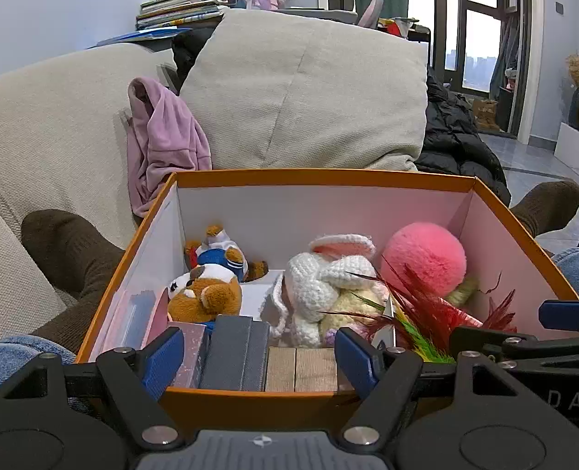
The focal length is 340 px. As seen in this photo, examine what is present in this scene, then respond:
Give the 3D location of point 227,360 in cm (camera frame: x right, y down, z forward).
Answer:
(-3.3, 6.9, 17.7)

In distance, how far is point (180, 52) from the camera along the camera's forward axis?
0.653m

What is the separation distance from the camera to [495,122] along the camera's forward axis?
8.503ft

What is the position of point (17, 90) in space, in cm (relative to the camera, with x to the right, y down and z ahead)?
(-34.1, -19.5, 30.9)

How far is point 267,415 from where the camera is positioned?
0.126m

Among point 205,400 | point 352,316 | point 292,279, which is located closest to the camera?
point 205,400

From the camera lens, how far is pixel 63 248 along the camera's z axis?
0.292 metres

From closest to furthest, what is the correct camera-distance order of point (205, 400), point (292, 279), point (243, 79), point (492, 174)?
1. point (205, 400)
2. point (292, 279)
3. point (243, 79)
4. point (492, 174)

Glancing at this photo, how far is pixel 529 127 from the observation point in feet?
7.162

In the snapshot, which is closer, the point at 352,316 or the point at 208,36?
the point at 352,316

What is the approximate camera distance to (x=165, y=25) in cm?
93.8

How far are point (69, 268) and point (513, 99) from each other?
10.385 ft

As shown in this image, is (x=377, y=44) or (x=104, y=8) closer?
(x=377, y=44)

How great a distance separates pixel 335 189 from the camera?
1.007ft

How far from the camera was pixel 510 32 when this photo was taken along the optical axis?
8.062 ft

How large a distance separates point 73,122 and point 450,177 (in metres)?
0.463

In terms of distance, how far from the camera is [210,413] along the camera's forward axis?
12.5cm

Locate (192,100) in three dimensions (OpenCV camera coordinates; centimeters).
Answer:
(-15.4, -22.1, 51.4)

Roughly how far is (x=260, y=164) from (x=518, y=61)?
2.906 m

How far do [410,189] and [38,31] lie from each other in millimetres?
797

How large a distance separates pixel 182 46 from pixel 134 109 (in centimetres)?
27.7

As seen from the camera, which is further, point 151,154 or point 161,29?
point 161,29

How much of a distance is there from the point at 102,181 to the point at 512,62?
11.321ft
